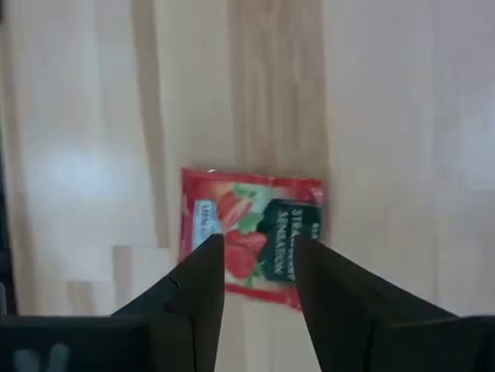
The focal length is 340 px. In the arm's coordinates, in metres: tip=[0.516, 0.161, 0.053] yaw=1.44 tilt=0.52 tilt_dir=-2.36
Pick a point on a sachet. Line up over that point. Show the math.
Sachet: pixel (251, 233)
Spot straight below the gripper: (294, 222)
Offset right in the picture ~ -0.021 m
Offset up in the picture ~ -0.007 m
Picture right, in the arm's axes = (cos(yaw), sin(yaw)) = (cos(1.44), sin(1.44)) = (0.130, 0.991)
Picture up, in the arm's axes = (-sin(yaw), cos(yaw)) = (-0.991, 0.130)
Move = offset right * picture right + offset up * picture up = -0.021 * (0.130, 0.991) + (-0.007) * (-0.991, 0.130) = (0.004, -0.022) m
Goal = tip + move = (0.516, 0.161) + (0.004, -0.022) = (0.520, 0.139) m
Length of the move = sqrt(0.004**2 + (-0.022)**2) = 0.022 m
Lined up before moving (within 0.02 m)? 0.022 >= 0.02, so no
